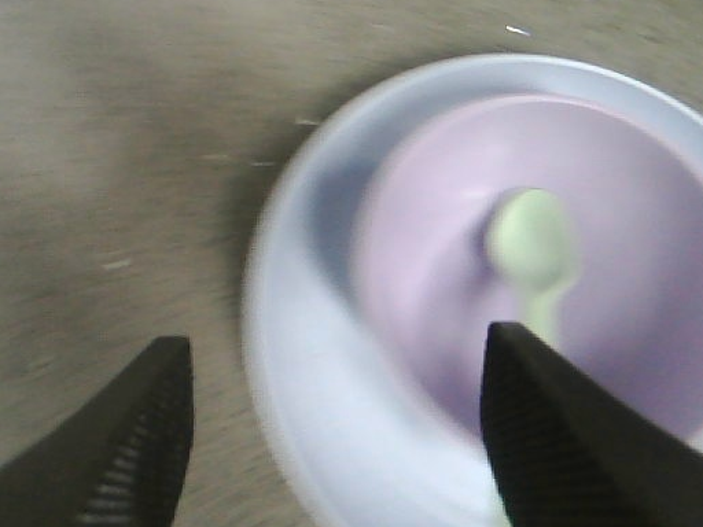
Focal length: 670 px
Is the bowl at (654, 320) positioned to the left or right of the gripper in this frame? The answer is right.
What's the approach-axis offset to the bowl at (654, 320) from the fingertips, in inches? Looks like 5.1 in.
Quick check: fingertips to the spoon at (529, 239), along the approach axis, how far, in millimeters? Around 156 mm to go.
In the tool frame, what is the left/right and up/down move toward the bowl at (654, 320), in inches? Aligning the claw with the bowl at (654, 320) in the end effector's frame takes 5.1 in to the right and 2.8 in down.
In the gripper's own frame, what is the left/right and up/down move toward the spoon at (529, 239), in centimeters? The gripper should go 8.5 cm to the right and 4.8 cm down.
